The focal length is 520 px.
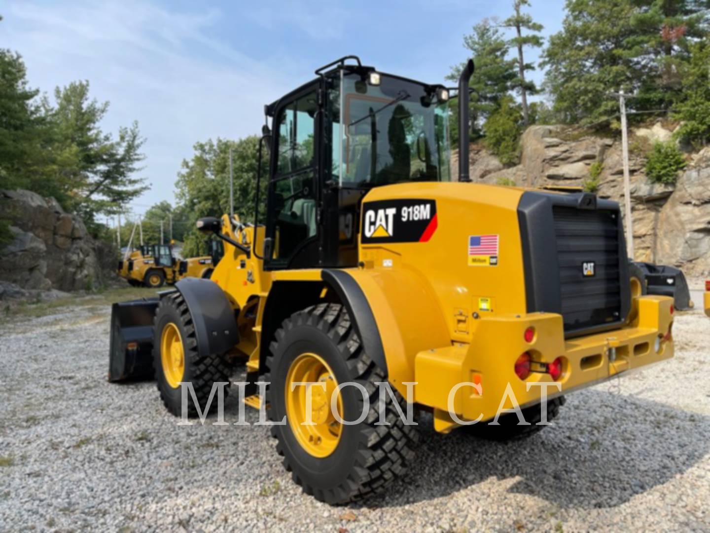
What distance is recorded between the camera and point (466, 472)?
142 inches

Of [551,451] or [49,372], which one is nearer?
[551,451]

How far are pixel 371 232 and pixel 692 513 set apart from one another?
258 cm

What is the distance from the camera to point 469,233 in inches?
118

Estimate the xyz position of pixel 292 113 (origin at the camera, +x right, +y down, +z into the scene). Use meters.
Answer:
(-0.52, -1.26, 4.31)

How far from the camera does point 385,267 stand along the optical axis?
3451mm

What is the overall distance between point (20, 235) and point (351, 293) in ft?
71.0

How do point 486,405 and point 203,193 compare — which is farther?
point 203,193

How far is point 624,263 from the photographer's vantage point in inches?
135

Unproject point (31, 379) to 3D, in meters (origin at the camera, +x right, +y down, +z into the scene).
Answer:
(-4.02, 1.40, 6.49)

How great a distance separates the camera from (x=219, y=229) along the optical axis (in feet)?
14.9

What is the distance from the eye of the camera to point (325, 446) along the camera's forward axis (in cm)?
335

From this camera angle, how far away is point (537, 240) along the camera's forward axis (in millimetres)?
2799

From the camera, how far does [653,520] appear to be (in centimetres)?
301

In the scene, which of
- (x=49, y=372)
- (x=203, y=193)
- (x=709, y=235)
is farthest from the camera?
(x=203, y=193)

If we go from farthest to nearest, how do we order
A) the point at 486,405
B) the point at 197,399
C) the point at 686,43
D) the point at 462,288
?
the point at 686,43 > the point at 197,399 > the point at 462,288 > the point at 486,405

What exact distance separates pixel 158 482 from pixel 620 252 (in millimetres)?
3421

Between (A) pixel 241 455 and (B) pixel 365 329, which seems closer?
(B) pixel 365 329

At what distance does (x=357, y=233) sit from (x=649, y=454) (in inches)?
109

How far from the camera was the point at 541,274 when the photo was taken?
110 inches

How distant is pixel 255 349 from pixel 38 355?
5369mm

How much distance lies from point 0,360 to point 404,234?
7.26 metres

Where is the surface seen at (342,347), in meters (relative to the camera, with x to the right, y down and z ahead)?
(-0.07, 0.47, 3.03)
